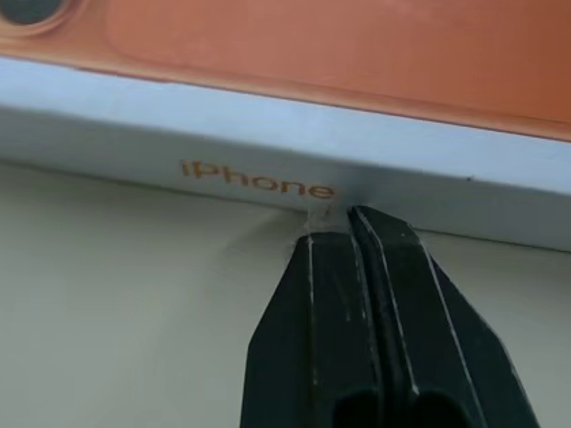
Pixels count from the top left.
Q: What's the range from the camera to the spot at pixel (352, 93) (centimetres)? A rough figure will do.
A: Depth: 9 centimetres.
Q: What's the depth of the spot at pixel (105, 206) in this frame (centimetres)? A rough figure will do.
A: Its depth is about 10 centimetres.
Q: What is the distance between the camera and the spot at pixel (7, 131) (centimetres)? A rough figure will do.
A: 9 centimetres or so.
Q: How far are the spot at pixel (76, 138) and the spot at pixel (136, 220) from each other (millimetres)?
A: Straight line: 19 millimetres.
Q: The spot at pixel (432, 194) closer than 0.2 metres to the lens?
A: Yes
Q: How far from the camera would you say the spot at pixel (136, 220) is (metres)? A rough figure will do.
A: It's about 0.10 metres away.
